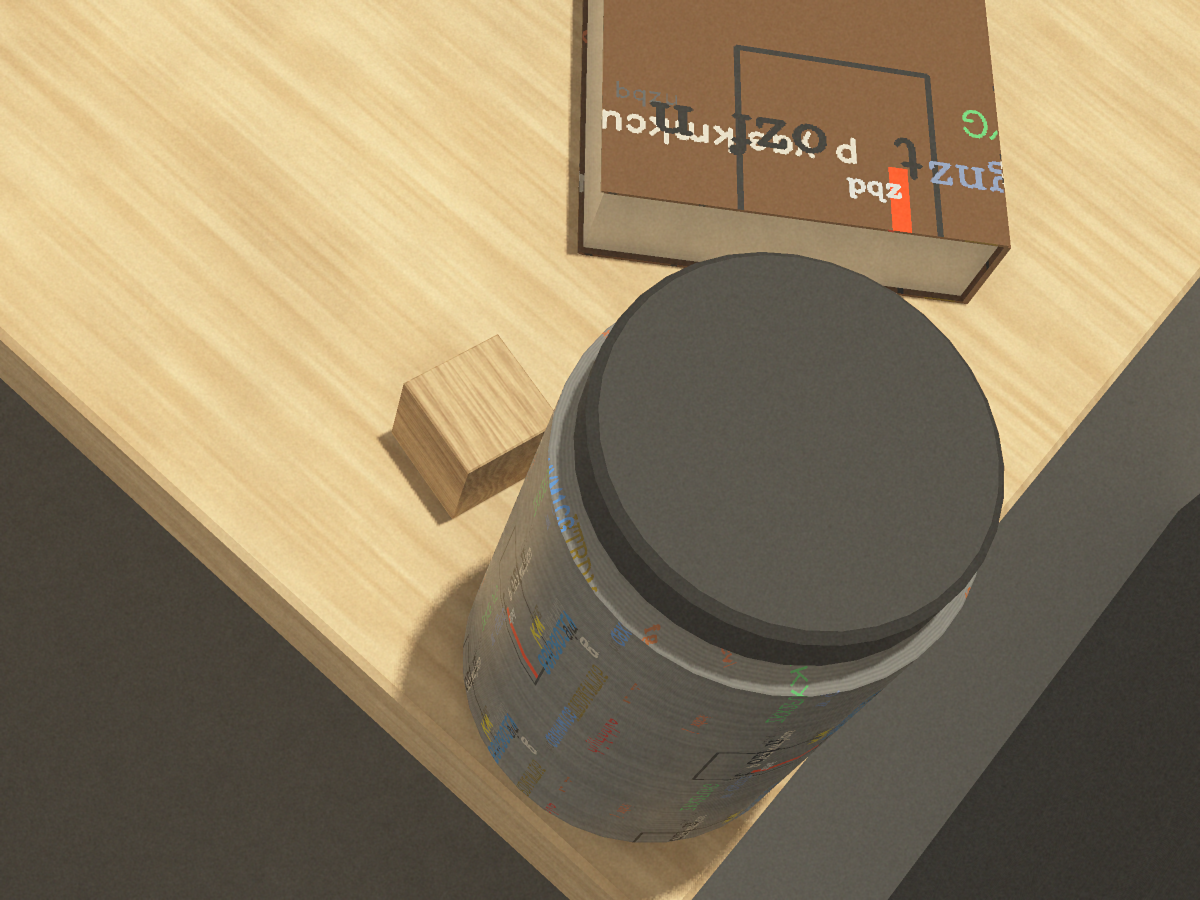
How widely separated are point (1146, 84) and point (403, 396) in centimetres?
28.5

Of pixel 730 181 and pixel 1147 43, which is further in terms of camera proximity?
pixel 1147 43

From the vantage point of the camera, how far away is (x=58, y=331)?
0.467m

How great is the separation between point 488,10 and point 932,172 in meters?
0.143

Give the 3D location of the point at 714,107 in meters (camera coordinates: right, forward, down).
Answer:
(0.032, 0.504, -0.096)

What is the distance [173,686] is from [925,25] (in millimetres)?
951

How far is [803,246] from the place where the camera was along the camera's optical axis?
510 millimetres

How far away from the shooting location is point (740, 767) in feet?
1.240

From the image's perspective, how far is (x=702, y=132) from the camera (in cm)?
49.9

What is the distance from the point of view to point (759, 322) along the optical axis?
0.346 m

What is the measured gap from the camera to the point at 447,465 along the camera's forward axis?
0.451 m

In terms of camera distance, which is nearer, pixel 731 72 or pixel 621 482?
pixel 621 482

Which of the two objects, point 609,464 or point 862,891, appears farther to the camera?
point 862,891

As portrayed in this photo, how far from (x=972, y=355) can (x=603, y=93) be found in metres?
0.132

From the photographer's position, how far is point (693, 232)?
1.655ft

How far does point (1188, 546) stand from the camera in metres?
1.403

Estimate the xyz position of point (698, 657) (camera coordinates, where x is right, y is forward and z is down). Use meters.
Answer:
(0.018, 0.332, 0.038)
